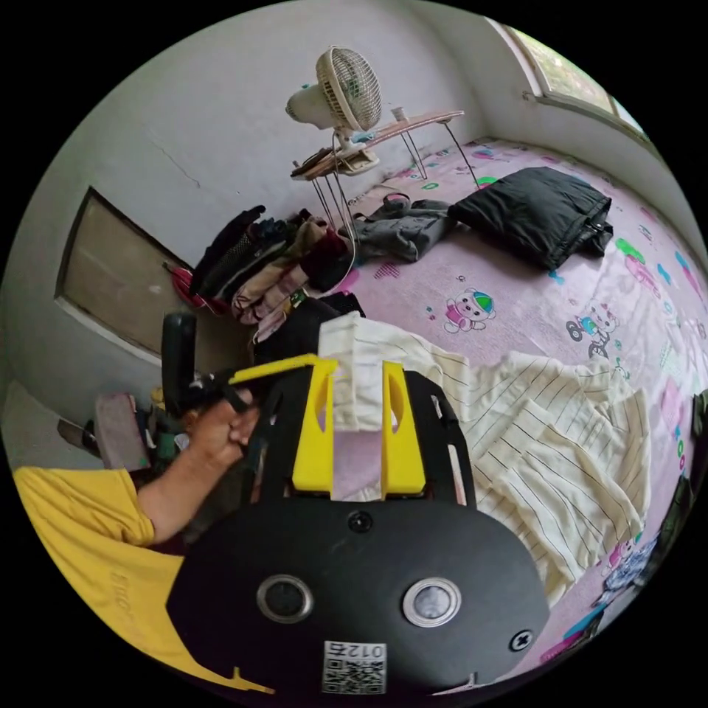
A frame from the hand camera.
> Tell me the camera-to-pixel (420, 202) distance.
60.1 centimetres
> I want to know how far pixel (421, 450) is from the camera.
6.8 centimetres
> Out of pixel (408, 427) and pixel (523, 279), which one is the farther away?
Pixel (523, 279)
